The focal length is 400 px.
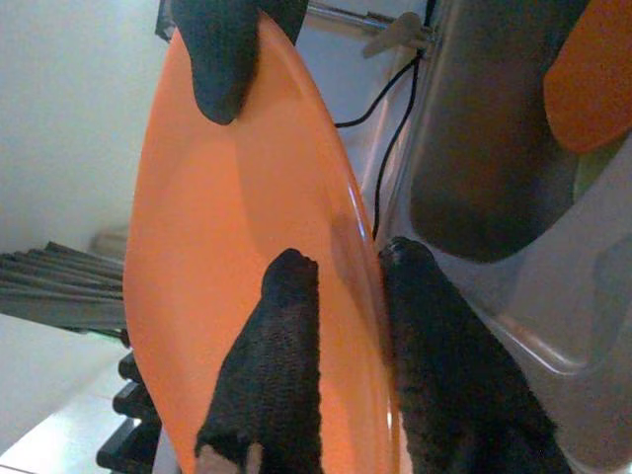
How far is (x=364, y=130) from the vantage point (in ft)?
1.764

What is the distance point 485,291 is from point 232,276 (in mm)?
119

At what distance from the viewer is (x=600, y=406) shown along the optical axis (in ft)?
0.349

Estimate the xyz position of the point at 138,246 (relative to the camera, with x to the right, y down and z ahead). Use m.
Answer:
(-0.117, 0.006, 0.253)

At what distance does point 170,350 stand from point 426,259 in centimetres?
21.0

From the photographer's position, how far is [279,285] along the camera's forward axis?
0.080 m

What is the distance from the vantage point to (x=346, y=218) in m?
0.092

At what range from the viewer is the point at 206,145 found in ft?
0.584

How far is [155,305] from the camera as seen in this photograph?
25.1cm

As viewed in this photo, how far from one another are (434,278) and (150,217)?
0.204 metres

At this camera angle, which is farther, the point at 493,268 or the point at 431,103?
the point at 431,103

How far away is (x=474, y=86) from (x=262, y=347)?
45.7 cm

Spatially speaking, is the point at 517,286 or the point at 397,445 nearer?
the point at 397,445

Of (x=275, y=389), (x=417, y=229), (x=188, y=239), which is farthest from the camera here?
(x=417, y=229)

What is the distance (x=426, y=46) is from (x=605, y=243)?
43.0 cm

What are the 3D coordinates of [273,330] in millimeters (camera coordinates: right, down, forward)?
(-9, 16, 70)

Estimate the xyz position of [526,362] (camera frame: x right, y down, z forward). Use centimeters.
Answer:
(7.2, 4.4, 14.0)

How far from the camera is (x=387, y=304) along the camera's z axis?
0.266ft

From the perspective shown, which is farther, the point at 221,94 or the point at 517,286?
the point at 517,286

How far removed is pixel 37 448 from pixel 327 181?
1.090 meters

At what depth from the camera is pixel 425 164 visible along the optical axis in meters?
0.447

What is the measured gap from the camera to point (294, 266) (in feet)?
0.279

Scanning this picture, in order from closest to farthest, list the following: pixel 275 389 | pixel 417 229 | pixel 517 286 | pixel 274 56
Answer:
pixel 275 389, pixel 274 56, pixel 517 286, pixel 417 229
